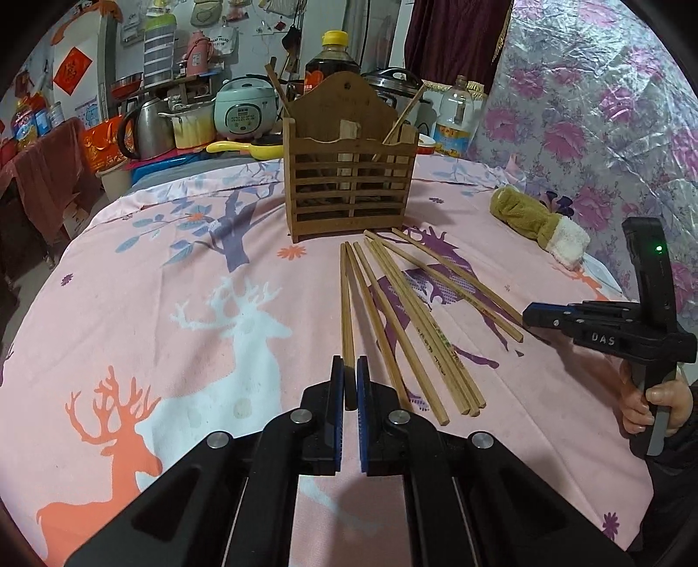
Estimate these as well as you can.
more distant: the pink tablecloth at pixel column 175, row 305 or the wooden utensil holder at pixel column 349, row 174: The wooden utensil holder.
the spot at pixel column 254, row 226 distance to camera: 30.9 cm.
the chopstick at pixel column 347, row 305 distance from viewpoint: 22.5 cm.
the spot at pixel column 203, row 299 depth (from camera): 21.3 cm.
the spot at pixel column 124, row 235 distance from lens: 28.5 cm.
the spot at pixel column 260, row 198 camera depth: 37.0 cm.
